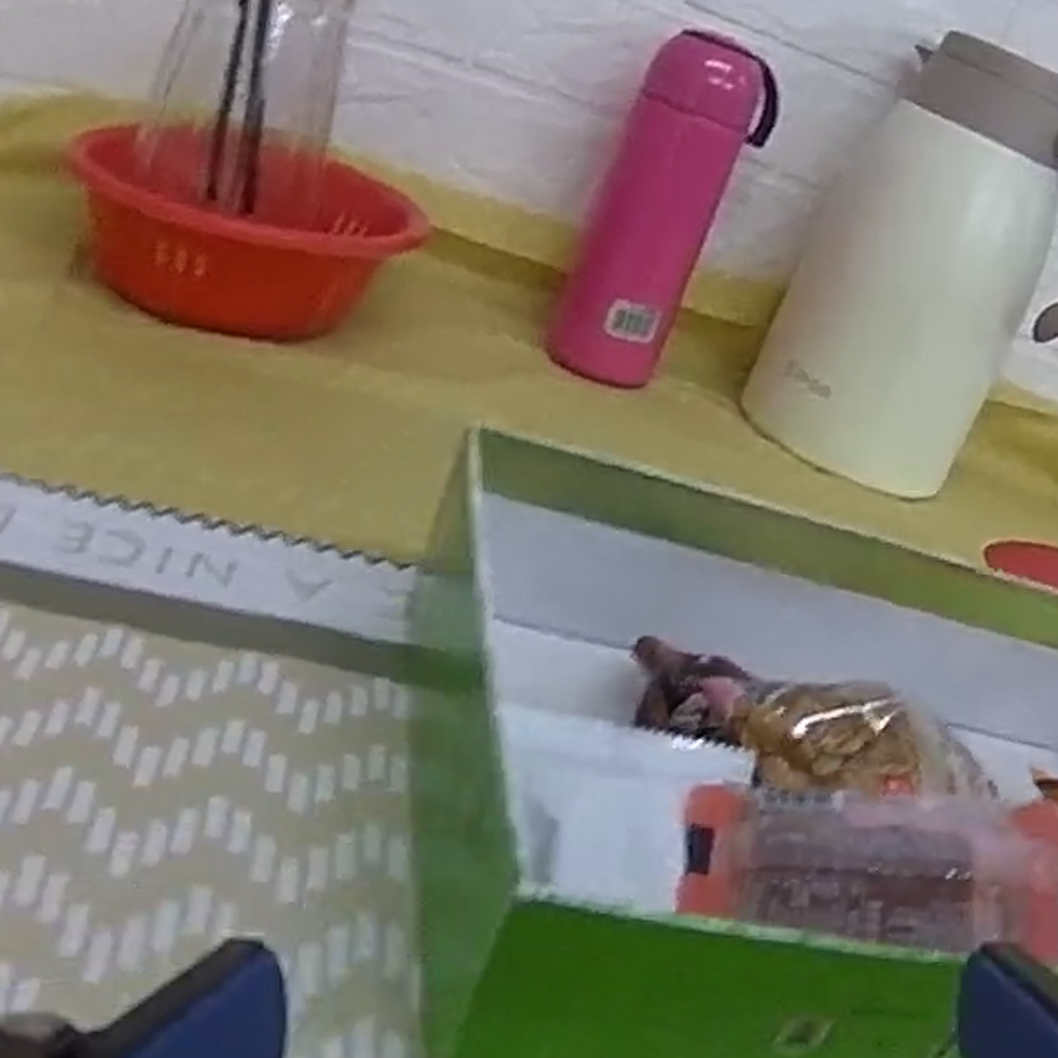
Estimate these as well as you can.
Going straight to the cream jug from the pink flask, does the wrist move toward the image's right or left side? Answer: right
Which vertical edge of the frame is the closest one to the cream jug, right or left? Answer: right
